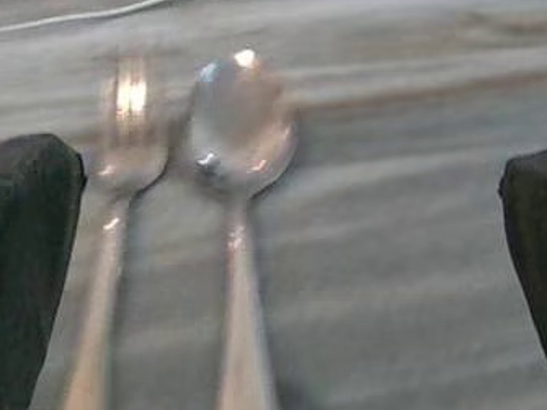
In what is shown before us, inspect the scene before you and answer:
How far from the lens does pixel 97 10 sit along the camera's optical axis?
0.37 m

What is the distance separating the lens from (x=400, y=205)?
205 millimetres

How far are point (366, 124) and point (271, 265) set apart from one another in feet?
0.27

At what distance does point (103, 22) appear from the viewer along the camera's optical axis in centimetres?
35.4

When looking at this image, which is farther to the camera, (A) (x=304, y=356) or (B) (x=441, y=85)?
(B) (x=441, y=85)

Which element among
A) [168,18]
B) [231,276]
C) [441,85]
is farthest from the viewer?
[168,18]

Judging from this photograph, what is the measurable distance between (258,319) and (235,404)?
0.03 meters

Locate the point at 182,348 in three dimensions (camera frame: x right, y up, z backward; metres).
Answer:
(-0.022, -0.034, -0.161)

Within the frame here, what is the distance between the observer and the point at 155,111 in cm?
25.8

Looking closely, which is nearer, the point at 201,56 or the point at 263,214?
the point at 263,214

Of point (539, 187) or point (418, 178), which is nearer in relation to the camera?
point (539, 187)

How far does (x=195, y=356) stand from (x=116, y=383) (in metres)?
0.02

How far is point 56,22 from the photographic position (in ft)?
1.17

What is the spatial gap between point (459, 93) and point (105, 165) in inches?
5.46

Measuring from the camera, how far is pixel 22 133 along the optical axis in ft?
0.83

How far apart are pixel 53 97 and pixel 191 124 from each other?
0.298 feet

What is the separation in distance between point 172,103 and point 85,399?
0.14 metres

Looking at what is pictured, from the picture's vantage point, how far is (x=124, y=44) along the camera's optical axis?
0.33 metres

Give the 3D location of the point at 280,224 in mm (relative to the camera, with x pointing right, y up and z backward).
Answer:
(2, -5, -200)

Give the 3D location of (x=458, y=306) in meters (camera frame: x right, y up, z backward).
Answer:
(0.046, -0.025, -0.171)

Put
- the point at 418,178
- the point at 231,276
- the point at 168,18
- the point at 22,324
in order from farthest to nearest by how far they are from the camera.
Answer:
the point at 168,18
the point at 418,178
the point at 231,276
the point at 22,324

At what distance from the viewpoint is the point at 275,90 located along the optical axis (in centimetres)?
23.7

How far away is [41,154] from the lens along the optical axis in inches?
3.46
